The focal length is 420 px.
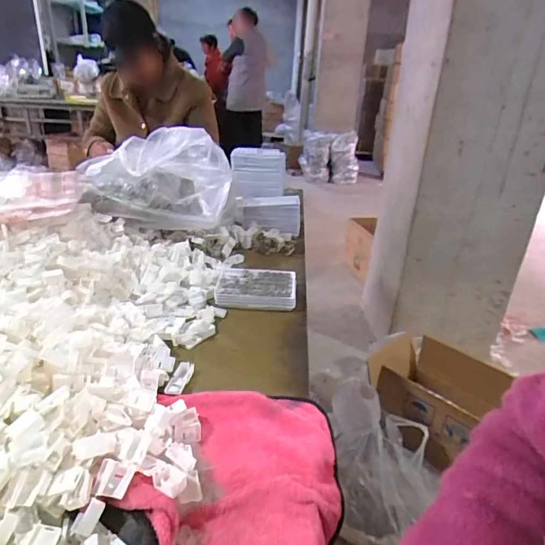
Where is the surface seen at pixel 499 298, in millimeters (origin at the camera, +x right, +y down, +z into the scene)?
(906, 102, 1681)

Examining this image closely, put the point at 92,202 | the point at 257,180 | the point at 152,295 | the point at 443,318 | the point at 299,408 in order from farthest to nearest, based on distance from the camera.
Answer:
the point at 443,318
the point at 257,180
the point at 92,202
the point at 152,295
the point at 299,408

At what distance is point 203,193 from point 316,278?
171.6cm

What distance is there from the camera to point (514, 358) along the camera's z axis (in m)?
1.907

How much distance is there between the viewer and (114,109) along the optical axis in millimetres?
1361

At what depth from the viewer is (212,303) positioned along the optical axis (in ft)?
2.243

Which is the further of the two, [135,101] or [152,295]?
[135,101]

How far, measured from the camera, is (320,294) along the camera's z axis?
2245 millimetres

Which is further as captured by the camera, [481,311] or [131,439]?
[481,311]

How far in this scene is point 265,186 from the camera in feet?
3.510

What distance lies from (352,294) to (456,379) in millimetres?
1006

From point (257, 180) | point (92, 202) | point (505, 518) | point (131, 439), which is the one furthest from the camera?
point (257, 180)

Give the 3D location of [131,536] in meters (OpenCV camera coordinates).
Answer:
(-0.110, 0.207, 0.331)

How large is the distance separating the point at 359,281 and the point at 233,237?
156.0 cm

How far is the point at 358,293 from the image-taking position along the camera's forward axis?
2.254 meters

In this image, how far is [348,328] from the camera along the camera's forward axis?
203.8 cm

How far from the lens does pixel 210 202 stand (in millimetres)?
738

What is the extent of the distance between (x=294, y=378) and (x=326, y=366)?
119.3 cm

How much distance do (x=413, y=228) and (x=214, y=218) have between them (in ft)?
3.147

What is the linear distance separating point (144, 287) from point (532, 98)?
1520 mm

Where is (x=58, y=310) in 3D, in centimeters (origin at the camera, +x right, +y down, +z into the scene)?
(-25.2, 4.5, 49.5)

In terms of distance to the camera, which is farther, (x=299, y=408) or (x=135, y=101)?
(x=135, y=101)

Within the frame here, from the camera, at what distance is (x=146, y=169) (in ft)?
2.496
